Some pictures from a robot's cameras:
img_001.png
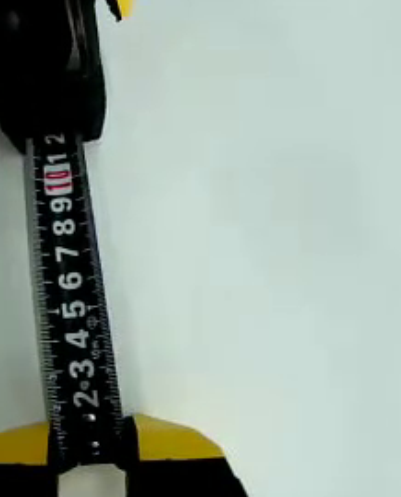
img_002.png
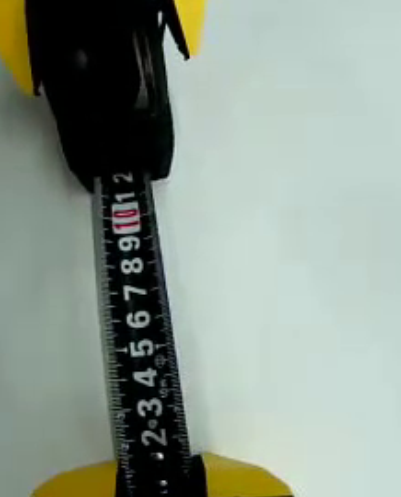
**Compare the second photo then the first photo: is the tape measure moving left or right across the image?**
left

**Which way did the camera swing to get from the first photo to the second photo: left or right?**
left

